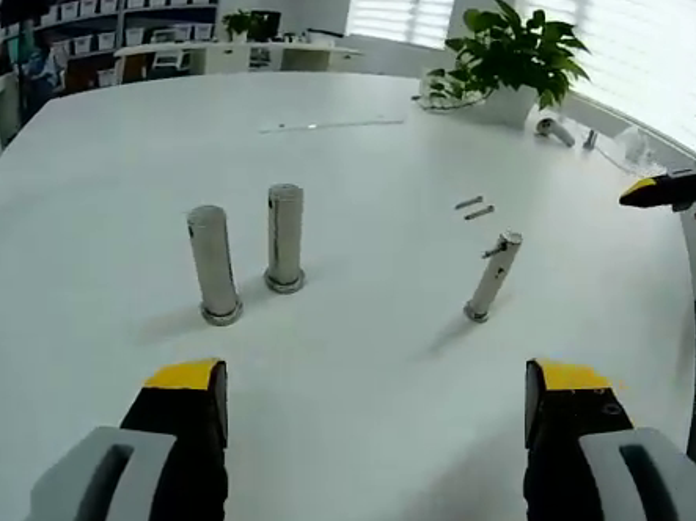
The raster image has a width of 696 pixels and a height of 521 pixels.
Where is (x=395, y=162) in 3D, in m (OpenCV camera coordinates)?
(0.060, -0.125, 0.410)

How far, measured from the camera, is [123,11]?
2.78 m

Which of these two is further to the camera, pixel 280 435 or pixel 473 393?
pixel 473 393

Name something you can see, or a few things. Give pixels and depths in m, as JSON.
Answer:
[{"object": "fitted pin", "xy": [492, 275], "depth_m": 0.184}, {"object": "paired pins", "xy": [214, 264], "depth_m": 0.157}]

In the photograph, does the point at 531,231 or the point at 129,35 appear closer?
the point at 531,231

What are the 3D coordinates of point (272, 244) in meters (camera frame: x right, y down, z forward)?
(-0.044, -0.009, 0.190)

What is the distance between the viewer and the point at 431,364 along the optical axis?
17.6cm

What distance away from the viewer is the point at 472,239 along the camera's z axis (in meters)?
0.29

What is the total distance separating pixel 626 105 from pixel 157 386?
267.4 centimetres

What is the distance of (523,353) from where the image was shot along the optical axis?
0.19 m

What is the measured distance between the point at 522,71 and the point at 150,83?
0.99m

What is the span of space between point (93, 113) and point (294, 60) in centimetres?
354.4

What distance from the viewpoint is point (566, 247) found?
0.983 feet

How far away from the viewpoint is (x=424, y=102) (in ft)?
2.60

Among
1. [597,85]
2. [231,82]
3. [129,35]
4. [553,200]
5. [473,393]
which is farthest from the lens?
[129,35]

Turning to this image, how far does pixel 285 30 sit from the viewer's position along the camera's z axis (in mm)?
4439

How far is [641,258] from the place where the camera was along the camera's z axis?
0.31 m

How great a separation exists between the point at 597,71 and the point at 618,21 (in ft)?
1.53
